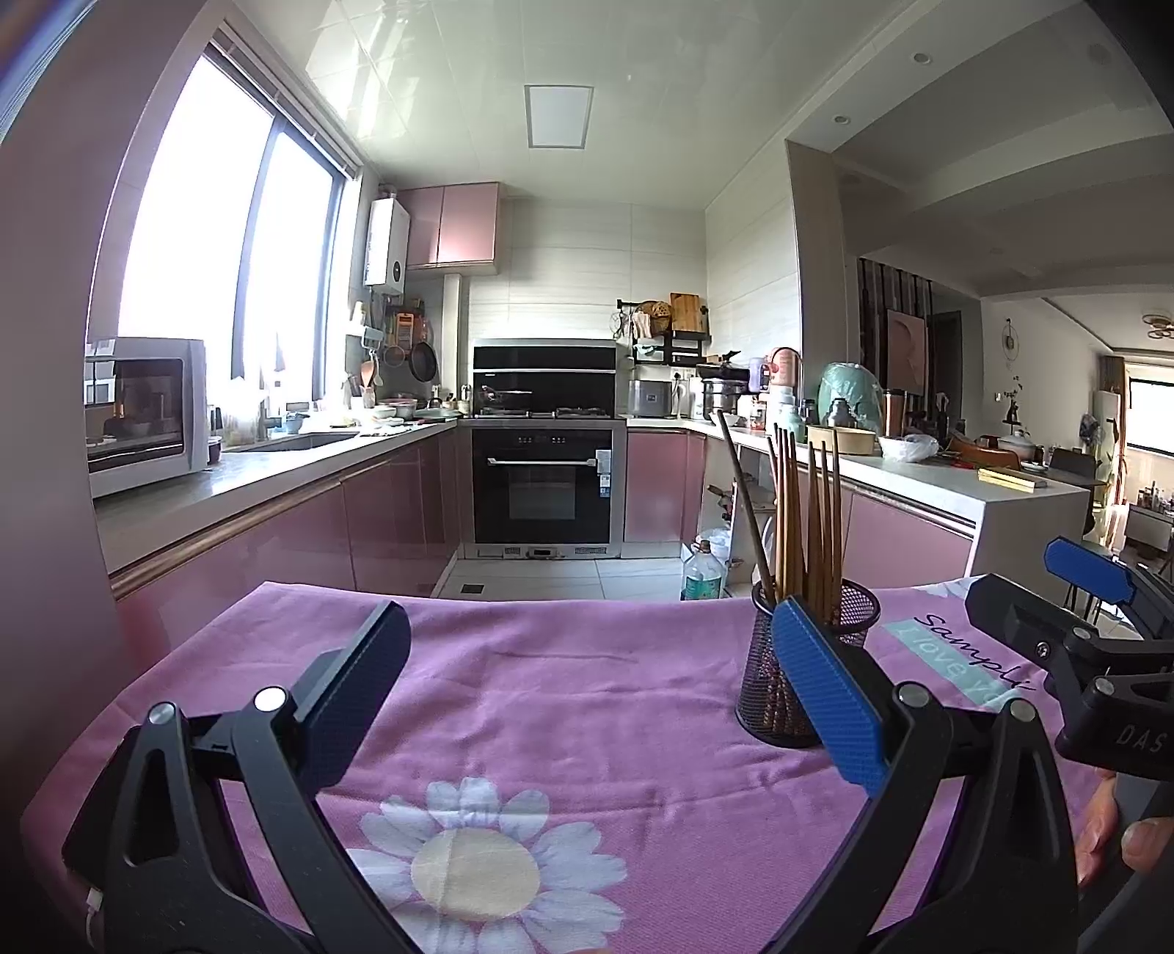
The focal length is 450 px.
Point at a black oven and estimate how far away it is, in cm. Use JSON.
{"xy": [540, 485], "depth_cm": 240.4}
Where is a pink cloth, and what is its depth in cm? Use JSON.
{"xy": [695, 833], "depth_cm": 17.9}
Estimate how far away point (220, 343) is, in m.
1.150
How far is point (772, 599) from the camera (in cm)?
27.7
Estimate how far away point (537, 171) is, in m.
2.210
